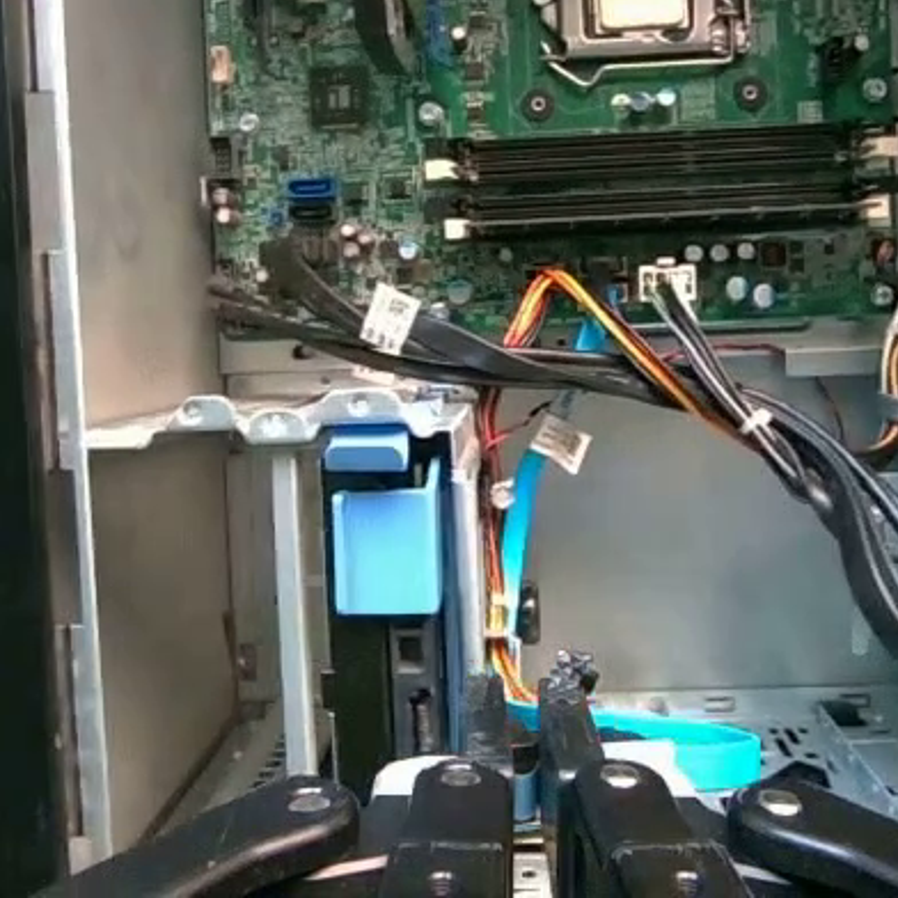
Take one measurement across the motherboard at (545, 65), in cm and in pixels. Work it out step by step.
Real size ≈ 24.4 cm
Edges: (209, 65), (896, 65)
Size in pixels = 896 − 209 = 687 px
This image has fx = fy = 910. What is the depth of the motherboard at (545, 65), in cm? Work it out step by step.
Distance from the camera = focal length × real size / size in pixels = 910 × 24.4 / 687 = 32.3 cm
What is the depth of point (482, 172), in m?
0.317
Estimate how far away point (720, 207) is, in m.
0.313
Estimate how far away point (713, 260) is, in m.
0.316
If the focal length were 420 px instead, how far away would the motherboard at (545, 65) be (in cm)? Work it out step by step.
Distance from the camera = focal length × real size / size in pixels = 420 × 24.4 / 687 = 14.9 cm
